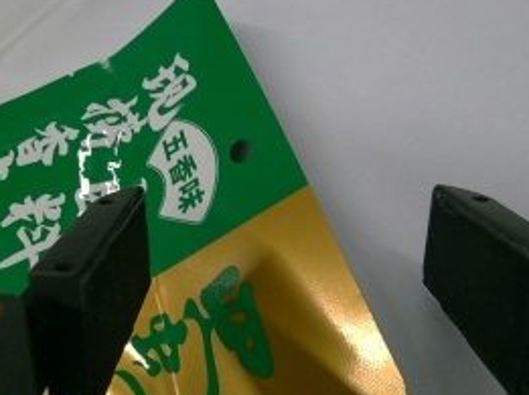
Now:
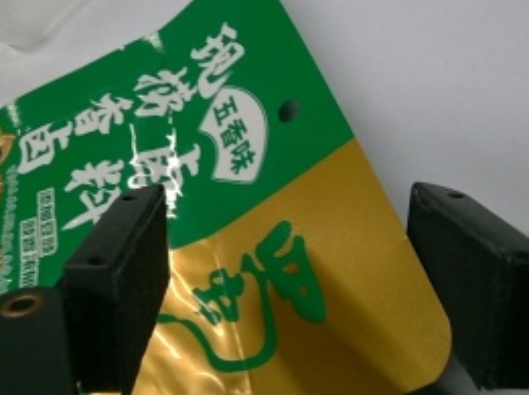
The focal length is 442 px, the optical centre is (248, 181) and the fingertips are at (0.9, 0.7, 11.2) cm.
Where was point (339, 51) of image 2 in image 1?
[294, 87]
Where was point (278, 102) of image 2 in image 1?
[230, 140]
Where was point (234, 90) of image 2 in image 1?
[184, 124]
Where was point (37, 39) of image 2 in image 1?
out of view
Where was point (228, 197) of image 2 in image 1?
[173, 237]
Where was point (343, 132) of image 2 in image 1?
[296, 178]
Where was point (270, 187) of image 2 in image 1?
[219, 229]
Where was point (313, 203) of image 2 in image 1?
[263, 249]
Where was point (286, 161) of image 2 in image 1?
[237, 202]
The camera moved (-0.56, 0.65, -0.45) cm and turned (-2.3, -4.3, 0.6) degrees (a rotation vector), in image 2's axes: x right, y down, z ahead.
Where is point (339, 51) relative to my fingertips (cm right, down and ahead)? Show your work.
Match in image 1: (294, 87)
Lens distortion: small
Without the rotation = (294, 87) rotated by (2.3, 4.3, -0.6) degrees = (327, 66)
Shift in y = 66 - 51 = 15 px
Pixels from centre = 66 - 181 = -115 px
Depth = (focal length * move down - pixels from centre * move ahead) / shift = (442 * 0.65 - (-115) * (-0.45)) / 15 = (287.3 - 51.75) / 15 = 235.55 / 15 = 15.7 cm
Right of the camera = (x - centre x) * depth / focal length = (339 - 248) * 15.7 / 442 = 3.2 cm
Down from the camera = (y - centre y) * depth / focal length = (51 - 181) * 15.7 / 442 = -4.6 cm
Offset = (right, down, depth) - fingertips = (3.2, -4.6, 15.7) - (0.9, 0.7, 11.2) = (2.3, -5.3, 4.5) cm
If I closed now, would that point be between the fingertips? no
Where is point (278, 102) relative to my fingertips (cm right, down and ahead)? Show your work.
Match in image 1: (230, 140)
Lens distortion: small
Without the rotation = (230, 140) rotated by (2.3, 4.3, -0.6) degrees = (263, 122)
Shift in y = 122 - 102 = 20 px
Pixels from centre = 122 - 181 = -59 px
Depth = (focal length * move down - pixels from centre * move ahead) / shift = (442 * 0.65 - (-59) * (-0.45)) / 20 = (287.3 - 26.55) / 20 = 260.75 / 20 = 13.0 cm
Right of the camera = (x - centre x) * depth / focal length = (278 - 248) * 13.0 / 442 = 0.9 cm
Down from the camera = (y - centre y) * depth / focal length = (102 - 181) * 13.0 / 442 = -2.3 cm
Offset = (right, down, depth) - fingertips = (0.9, -2.3, 13.0) - (0.9, 0.7, 11.2) = (0.0, -3.0, 1.8) cm
If I closed now, would that point be between the fingertips? no
